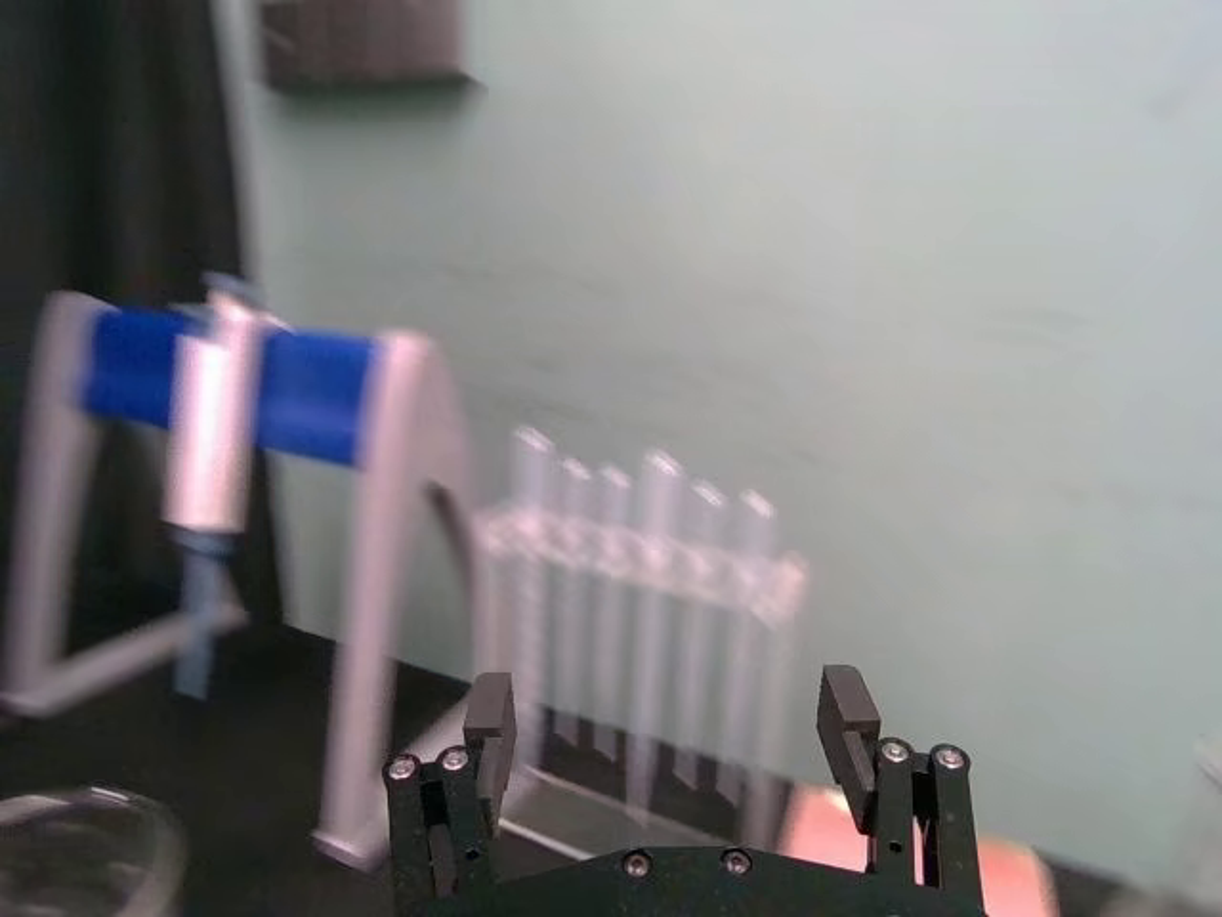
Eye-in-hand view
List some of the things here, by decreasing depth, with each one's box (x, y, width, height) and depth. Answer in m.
clear test tube: [472, 514, 42, 162]; 0.393 m
clear test tube: [512, 428, 44, 340]; 0.376 m
clear test tube: [626, 451, 58, 369]; 0.345 m
clear test tube: [739, 556, 67, 292]; 0.334 m

